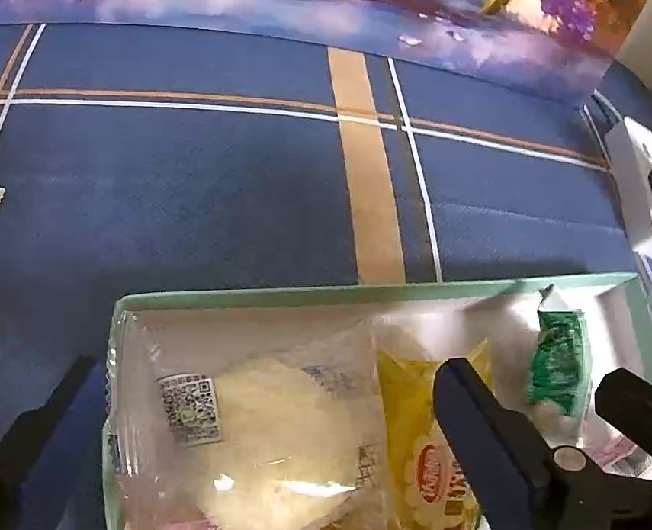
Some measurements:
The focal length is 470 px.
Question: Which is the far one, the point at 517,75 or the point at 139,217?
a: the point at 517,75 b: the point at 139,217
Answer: a: the point at 517,75

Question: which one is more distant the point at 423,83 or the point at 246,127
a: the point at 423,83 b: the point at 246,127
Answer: a: the point at 423,83

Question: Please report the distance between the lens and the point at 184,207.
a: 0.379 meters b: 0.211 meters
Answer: b: 0.211 meters

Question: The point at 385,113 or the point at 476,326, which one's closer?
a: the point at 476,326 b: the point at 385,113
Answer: a: the point at 476,326

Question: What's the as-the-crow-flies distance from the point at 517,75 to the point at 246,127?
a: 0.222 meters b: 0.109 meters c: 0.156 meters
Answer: a: 0.222 meters

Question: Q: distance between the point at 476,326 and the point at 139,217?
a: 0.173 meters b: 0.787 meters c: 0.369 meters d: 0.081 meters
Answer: a: 0.173 meters

